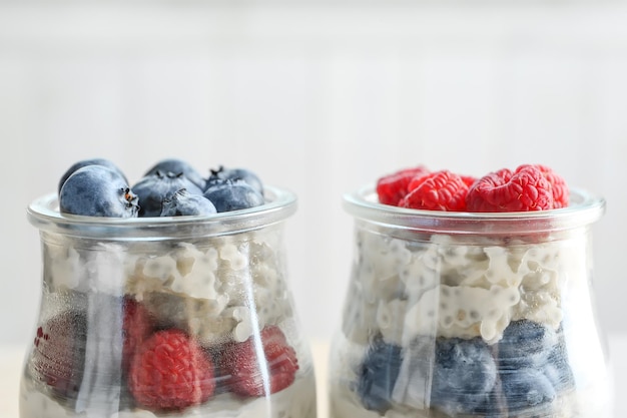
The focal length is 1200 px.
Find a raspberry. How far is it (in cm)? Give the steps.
Position in the image: (511, 191)
Edge pixels: (466, 196), (551, 187)
Size in the image = sqrt((551 - 466)^2 + (196 - 187)^2) = 85 px
Actual size ≈ 2.0 cm
Distance = focal length * actual size / size in the image = 1200 * 2.0 / 85 = 28.2 cm
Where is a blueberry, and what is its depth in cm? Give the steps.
Position in the image: (97, 193)
Edge pixels: (61, 188), (136, 199)
Size in the image = sqrt((136 - 61)^2 + (199 - 188)^2) = 76 px
Actual size ≈ 1.7 cm
Distance = focal length * actual size / size in the image = 1200 * 1.7 / 76 = 26.8 cm
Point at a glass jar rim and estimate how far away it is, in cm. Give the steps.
Position in the image: (162, 226)
Edge pixels: (32, 224), (294, 212)
Size in the image = sqrt((294 - 32)^2 + (224 - 212)^2) = 262 px
Actual size ≈ 6.0 cm
Distance = focal length * actual size / size in the image = 1200 * 6.0 / 262 = 27.5 cm
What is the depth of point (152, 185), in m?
0.291
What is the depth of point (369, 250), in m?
0.296
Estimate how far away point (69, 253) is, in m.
0.275
